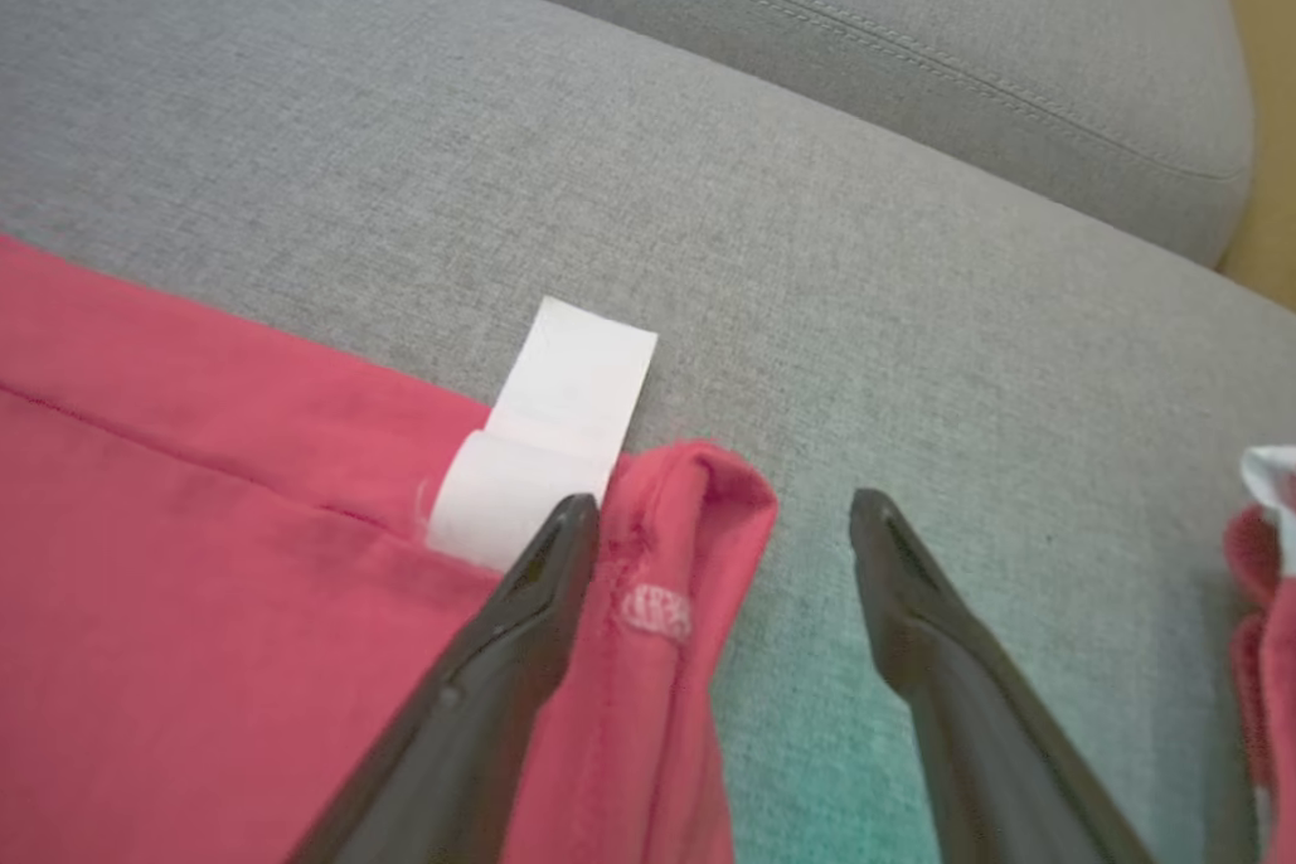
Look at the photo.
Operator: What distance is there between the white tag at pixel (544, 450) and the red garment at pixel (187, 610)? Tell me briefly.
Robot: 5.9 cm
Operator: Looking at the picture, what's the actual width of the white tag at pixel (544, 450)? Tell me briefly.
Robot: 2.5 cm or so.
